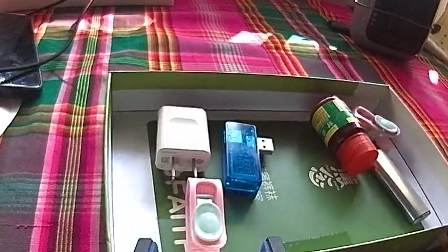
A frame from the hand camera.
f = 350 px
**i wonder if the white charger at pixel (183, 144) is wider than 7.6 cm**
no

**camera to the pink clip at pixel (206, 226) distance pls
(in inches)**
7 in

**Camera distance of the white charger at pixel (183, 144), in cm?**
21 cm

